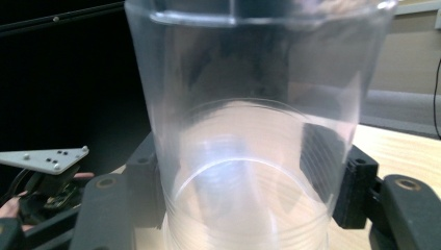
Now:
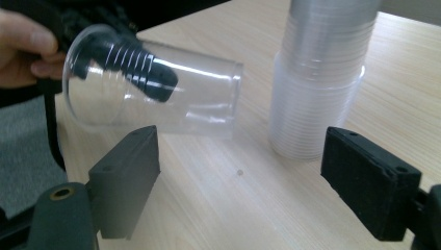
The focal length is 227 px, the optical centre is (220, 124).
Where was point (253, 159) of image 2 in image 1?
out of view
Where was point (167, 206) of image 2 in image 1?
out of view
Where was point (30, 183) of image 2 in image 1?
out of view
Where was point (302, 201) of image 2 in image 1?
out of view
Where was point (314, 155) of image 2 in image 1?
out of view
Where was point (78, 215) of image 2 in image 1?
on the gripper
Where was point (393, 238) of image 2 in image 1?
on the gripper
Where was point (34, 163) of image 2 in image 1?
out of view
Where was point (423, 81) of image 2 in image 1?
hidden
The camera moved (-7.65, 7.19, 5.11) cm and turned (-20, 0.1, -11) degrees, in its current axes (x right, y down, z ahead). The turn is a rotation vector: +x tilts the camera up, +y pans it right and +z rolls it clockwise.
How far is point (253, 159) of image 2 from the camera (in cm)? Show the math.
In image 1: out of view, so can't triangulate
Depth by eye ≈ 23.7 cm
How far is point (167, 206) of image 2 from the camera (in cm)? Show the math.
In image 1: out of view, so can't triangulate
Depth by eye ≈ 21.0 cm
